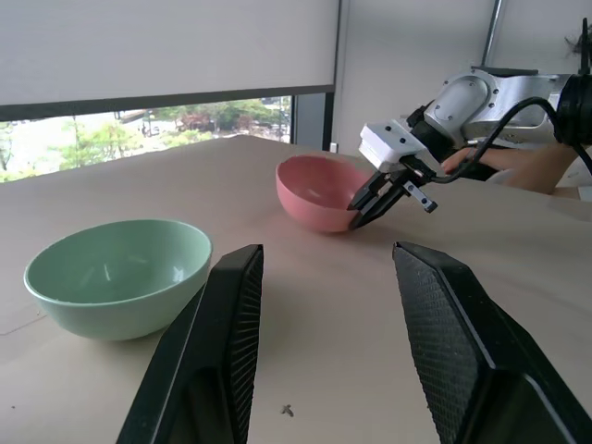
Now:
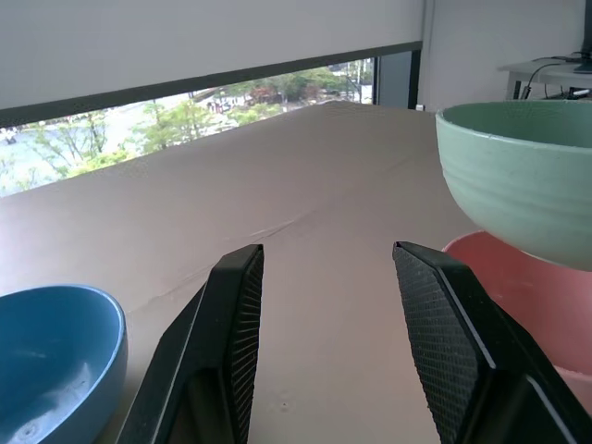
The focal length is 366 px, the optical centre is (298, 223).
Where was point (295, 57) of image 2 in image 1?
[228, 88]
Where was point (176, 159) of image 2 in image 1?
[83, 182]
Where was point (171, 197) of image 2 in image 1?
[66, 223]
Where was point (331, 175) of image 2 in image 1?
[239, 207]
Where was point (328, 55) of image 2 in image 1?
[262, 88]
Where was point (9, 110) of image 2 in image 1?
out of view
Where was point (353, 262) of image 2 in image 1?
hidden
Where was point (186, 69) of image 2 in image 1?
[110, 90]
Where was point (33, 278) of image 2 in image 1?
out of view
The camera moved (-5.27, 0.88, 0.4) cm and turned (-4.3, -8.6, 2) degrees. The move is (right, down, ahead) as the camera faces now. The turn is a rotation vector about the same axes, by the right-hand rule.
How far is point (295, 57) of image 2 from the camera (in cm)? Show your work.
Same point in image 1: (228, 88)
Lens distortion: small
Corrected for the turn = (228, 88) rotated by (4.3, 8.6, -2) degrees = (277, 60)
Disparity in x = 277 - 295 = -18 px
Pixels from centre = 277 - 298 = -21 px
Depth = (focal length · move right - pixels from centre · move ahead) / disparity = (366 · (-5.27) - (-21) · 0.4) / (-18) = (-1928.82 - (-8.4)) / (-18) = -1920.42 / (-18) = 106.7 cm
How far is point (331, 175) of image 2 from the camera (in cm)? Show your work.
Same point in image 1: (239, 207)
Lens distortion: small
Corrected for the turn = (239, 207) rotated by (4.3, 8.6, -2) degrees = (293, 181)
Disparity in x = 293 - 331 = -38 px
Pixels from centre = 293 - 298 = -5 px
Depth = (focal length · move right - pixels from centre · move ahead) / disparity = (366 · (-5.27) - (-5) · 0.4) / (-38) = (-1928.82 - (-2)) / (-38) = -1926.82 / (-38) = 50.7 cm
